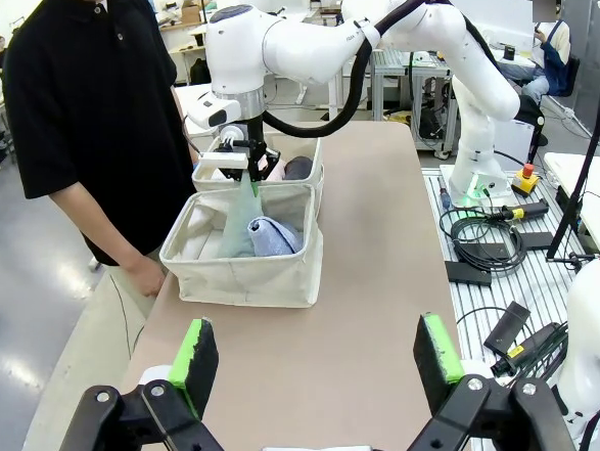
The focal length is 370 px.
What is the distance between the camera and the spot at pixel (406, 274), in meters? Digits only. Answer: 0.724
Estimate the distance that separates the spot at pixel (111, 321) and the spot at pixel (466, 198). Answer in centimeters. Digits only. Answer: 177.8
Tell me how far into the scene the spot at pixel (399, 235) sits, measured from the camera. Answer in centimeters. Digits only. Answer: 80.9
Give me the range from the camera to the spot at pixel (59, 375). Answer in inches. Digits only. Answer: 59.2
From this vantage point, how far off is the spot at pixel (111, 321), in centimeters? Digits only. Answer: 176.3
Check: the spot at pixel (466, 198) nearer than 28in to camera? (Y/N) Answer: N
